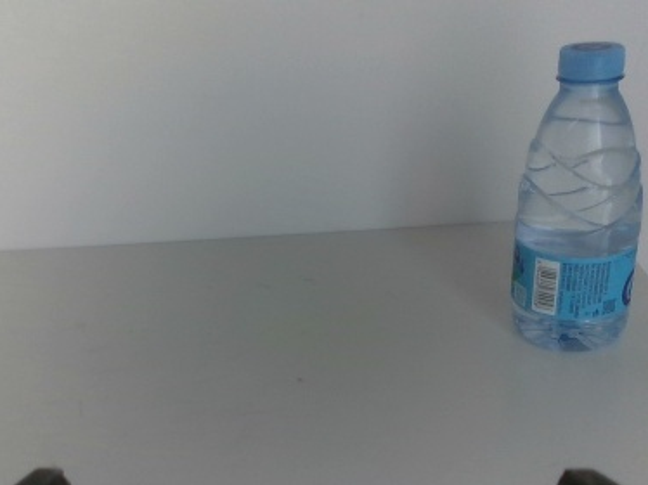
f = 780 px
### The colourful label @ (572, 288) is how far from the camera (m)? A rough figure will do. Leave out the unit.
0.42

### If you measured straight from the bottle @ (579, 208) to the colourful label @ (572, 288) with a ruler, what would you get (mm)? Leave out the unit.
43

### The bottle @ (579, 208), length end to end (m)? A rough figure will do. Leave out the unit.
0.16

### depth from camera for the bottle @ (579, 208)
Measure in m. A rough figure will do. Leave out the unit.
0.41

